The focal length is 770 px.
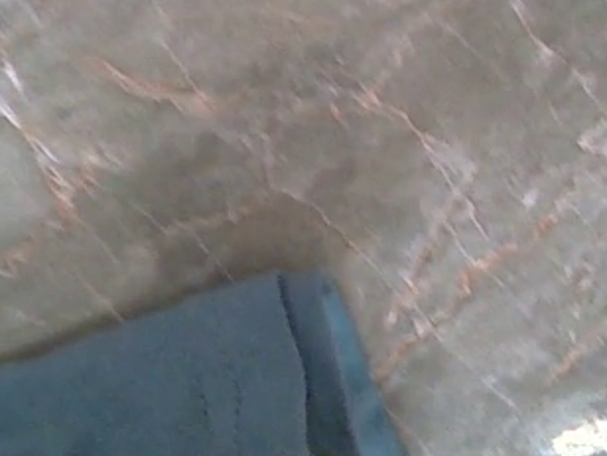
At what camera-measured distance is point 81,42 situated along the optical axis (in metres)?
0.143

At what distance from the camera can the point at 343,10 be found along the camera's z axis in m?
0.143

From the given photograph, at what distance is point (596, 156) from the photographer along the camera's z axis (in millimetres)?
148

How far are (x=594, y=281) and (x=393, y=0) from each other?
6.7cm

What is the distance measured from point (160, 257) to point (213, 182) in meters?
0.018

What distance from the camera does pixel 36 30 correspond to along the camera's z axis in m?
0.142

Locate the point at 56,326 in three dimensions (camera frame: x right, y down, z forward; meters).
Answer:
(-0.048, 0.019, 0.152)

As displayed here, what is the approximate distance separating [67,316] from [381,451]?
0.221ft

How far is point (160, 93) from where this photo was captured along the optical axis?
0.475 ft

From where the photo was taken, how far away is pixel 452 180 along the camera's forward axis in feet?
0.487

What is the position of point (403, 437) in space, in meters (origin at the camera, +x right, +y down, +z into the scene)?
(0.020, 0.042, 0.157)

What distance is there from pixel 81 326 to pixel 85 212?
2.3 cm

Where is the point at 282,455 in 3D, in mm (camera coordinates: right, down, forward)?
(-4, 44, 152)

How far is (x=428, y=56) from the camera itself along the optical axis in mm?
145

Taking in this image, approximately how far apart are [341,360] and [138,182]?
0.171 feet

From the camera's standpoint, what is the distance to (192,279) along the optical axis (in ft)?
0.494

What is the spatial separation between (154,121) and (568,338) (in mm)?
92

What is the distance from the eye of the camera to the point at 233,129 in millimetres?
146
